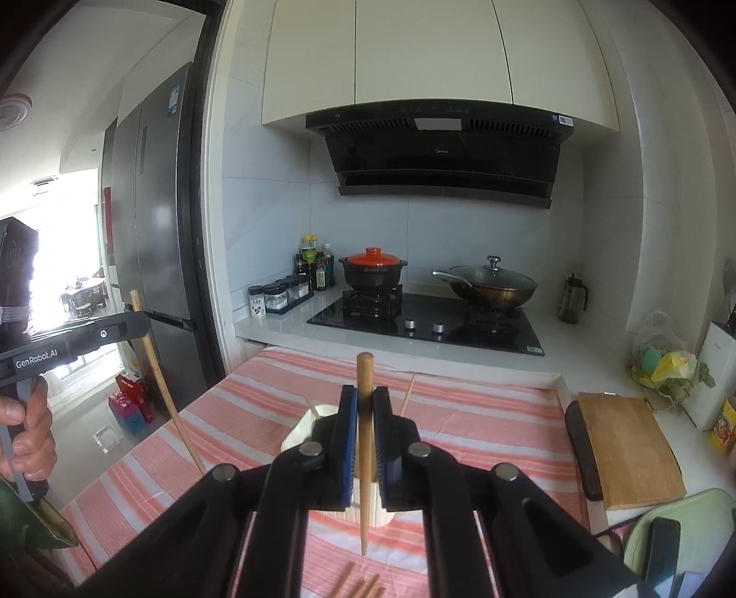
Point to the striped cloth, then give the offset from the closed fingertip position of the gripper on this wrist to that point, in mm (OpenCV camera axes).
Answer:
(483,414), offset (267, 179, 436)

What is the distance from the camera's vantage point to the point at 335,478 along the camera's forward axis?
7.0cm

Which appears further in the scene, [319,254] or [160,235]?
[319,254]

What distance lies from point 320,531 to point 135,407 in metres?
1.691

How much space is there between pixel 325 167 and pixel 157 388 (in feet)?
5.128

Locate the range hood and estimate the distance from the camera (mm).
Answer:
(442, 152), 870 mm

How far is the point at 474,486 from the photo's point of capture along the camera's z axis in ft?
0.219

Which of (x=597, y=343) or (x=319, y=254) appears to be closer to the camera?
(x=597, y=343)

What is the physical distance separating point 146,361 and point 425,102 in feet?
6.004

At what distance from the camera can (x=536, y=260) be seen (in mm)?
1017

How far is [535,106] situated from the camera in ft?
1.756

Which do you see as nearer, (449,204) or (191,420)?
(191,420)

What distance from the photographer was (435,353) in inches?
28.67

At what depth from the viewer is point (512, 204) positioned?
3.230ft

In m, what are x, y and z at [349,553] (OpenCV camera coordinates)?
(-0.019, 0.327, 0.292)

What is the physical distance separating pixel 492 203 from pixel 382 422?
117.7cm

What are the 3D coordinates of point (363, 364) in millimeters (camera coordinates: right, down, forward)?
(0, 21, 125)

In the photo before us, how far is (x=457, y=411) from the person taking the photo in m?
0.585

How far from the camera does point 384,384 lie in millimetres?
691

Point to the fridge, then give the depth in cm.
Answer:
[156, 193], 81.0 cm
